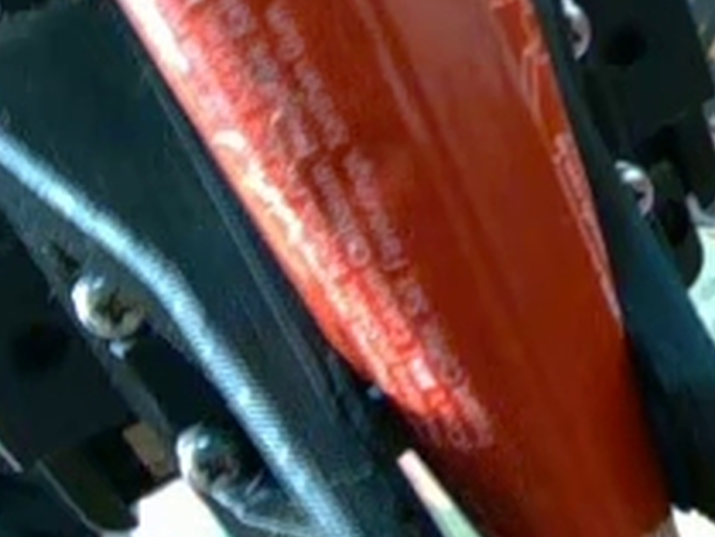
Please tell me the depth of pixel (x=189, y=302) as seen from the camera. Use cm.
8.8 centimeters
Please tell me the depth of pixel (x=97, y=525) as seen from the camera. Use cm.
16.2 centimeters
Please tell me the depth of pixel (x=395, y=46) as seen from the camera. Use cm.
6.7 centimeters
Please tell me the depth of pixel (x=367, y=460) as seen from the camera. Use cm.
8.0 centimeters
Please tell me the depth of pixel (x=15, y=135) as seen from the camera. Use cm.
10.7 centimeters
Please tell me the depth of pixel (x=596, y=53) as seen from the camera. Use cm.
15.6 centimeters
